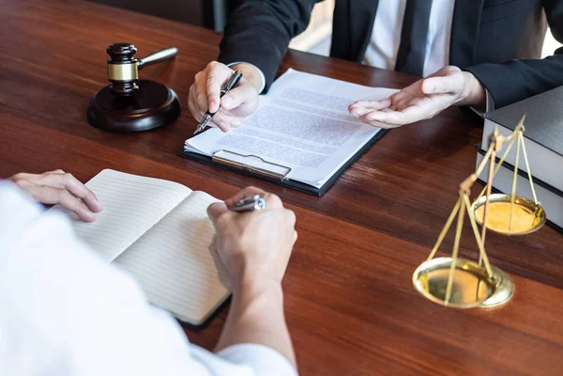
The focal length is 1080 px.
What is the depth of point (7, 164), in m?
1.389
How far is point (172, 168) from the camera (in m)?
1.387
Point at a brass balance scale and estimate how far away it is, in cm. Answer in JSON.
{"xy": [495, 219], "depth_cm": 118.9}
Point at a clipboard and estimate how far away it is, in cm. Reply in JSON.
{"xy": [272, 168], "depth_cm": 135.8}
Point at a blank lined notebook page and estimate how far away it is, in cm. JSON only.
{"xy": [125, 210], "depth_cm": 126.2}
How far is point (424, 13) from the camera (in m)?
1.750
